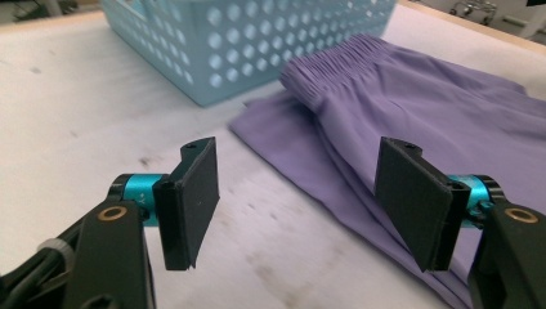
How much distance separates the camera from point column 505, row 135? That's 20.9 cm.
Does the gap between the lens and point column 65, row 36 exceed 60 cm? No.
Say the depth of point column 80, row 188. Looks like 15.8 cm.
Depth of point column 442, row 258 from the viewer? It's roughly 7.5 cm from the lens.
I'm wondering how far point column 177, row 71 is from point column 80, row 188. It's about 11.0 cm.
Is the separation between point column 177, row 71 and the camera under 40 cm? Yes.
